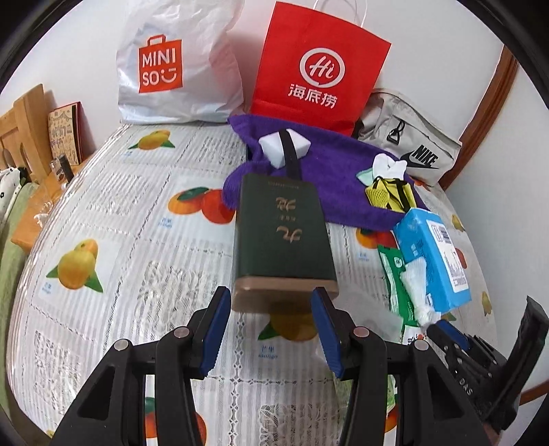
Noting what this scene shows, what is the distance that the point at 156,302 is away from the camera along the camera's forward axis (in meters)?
0.167

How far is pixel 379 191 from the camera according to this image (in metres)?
0.300

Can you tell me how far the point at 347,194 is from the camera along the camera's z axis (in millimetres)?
315

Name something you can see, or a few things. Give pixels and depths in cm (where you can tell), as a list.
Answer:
- white wall [428, 41]
- counter [137, 213]: 21.3 cm
- raised dark green box [284, 233]: 16.7 cm

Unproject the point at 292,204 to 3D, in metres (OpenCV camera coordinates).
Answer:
(0.019, -0.031, 0.187)

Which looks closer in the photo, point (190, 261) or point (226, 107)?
point (190, 261)

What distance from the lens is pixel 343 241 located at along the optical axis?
26.4cm

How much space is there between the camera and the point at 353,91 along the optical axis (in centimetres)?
32.1

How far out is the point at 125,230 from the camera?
0.196 metres

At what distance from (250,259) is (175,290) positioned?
0.288ft

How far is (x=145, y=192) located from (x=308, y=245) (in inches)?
8.34

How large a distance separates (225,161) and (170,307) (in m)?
0.221

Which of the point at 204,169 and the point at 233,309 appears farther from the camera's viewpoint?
the point at 204,169

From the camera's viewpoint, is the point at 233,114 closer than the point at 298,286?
No

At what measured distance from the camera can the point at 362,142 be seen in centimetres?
39.2

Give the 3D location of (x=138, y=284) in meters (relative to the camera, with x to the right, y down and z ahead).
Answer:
(-0.127, 0.045, 0.170)

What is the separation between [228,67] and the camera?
26.9cm

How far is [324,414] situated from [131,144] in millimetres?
459
